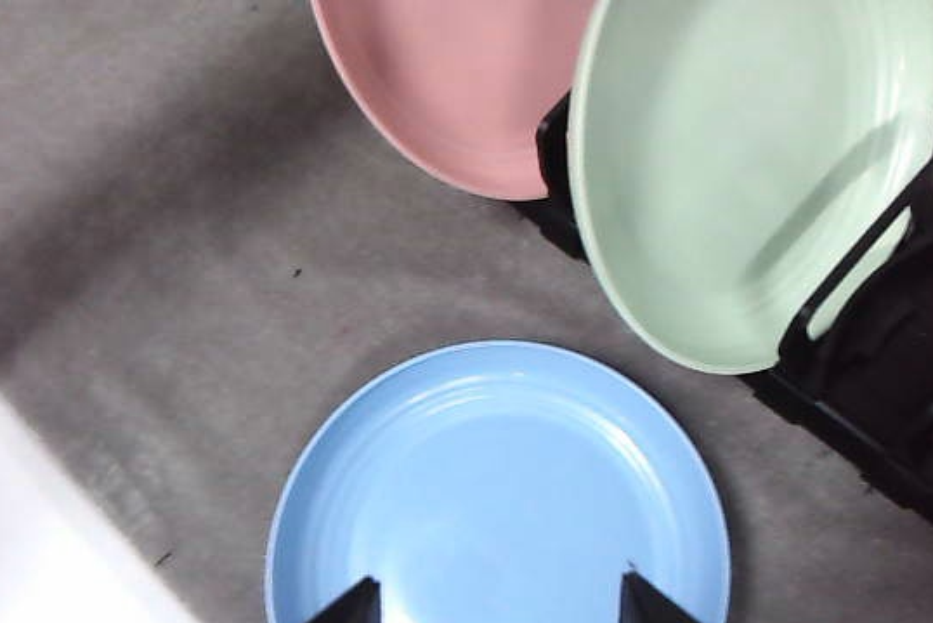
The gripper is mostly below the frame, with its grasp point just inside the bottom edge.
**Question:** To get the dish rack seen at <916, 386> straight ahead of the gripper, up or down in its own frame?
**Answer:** down

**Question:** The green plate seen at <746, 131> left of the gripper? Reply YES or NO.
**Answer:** NO

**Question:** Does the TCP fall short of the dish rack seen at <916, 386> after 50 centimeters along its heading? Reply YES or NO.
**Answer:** NO

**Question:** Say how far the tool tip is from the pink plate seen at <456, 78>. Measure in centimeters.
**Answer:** 31.0

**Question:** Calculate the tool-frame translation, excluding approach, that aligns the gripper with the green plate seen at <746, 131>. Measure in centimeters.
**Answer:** 10.6 to the right, 6.4 up

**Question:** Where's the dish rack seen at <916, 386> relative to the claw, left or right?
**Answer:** right

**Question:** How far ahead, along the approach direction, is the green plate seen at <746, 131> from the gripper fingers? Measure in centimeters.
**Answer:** 24.9

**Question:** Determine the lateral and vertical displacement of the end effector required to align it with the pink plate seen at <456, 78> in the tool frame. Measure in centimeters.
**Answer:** 1.9 to the left, 8.6 up

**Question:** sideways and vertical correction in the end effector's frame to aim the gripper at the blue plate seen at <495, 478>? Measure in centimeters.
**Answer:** 0.1 to the left, 8.8 down

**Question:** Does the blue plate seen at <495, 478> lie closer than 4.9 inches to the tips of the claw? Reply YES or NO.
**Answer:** NO

